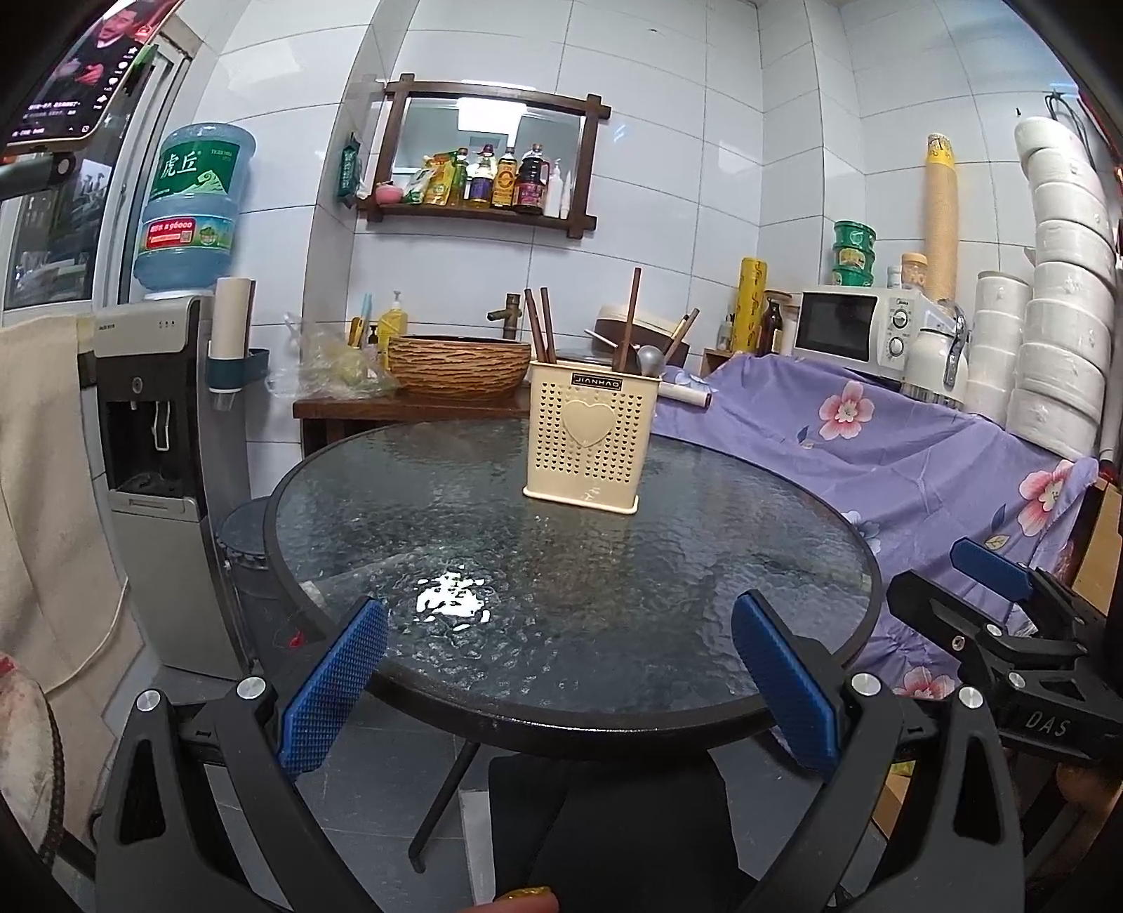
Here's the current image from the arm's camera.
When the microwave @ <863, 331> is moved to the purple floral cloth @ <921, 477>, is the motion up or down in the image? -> Down.
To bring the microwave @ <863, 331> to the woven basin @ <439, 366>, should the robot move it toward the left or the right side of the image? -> Left.
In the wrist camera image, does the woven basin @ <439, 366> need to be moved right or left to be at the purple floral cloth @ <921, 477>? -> Right.
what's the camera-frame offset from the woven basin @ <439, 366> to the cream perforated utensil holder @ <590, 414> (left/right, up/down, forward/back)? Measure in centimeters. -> 31.5 cm right, 18.5 cm down and 49.5 cm back.
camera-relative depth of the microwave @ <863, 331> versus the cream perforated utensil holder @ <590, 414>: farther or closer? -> Farther.
